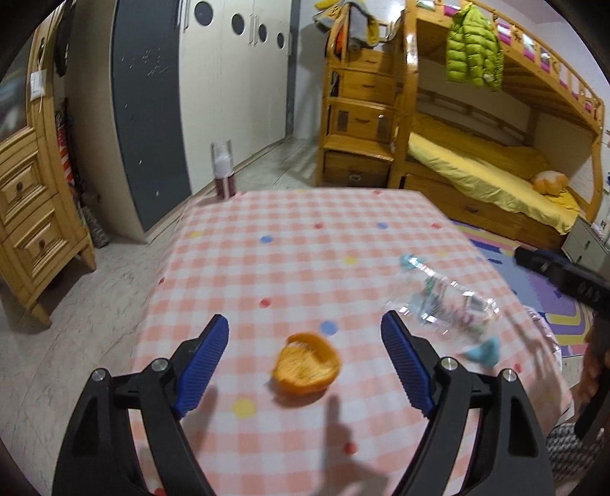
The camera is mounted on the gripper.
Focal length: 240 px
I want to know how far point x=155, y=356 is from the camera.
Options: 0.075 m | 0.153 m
0.153 m
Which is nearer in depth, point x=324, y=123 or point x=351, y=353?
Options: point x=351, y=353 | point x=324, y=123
point x=351, y=353
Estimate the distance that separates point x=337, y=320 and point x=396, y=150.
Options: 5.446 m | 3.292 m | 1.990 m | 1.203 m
1.203 m
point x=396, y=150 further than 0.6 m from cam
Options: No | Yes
Yes
